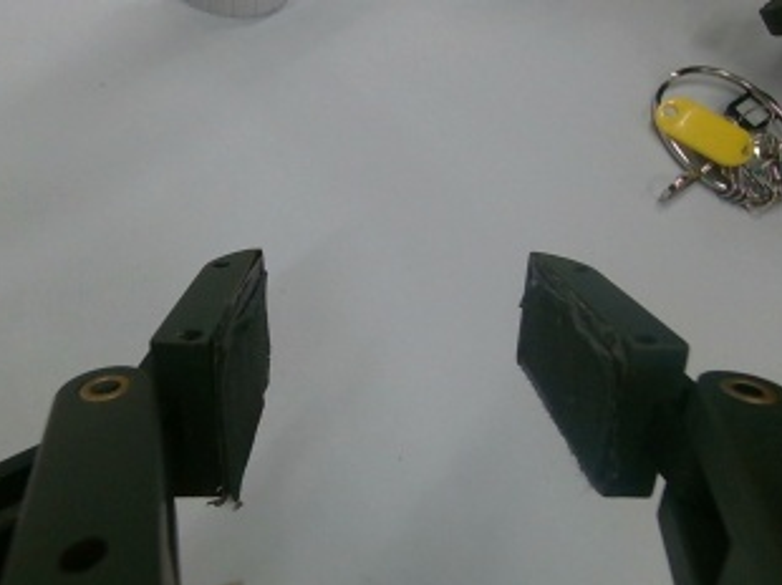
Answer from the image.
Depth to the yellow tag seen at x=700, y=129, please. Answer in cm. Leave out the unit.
25.9
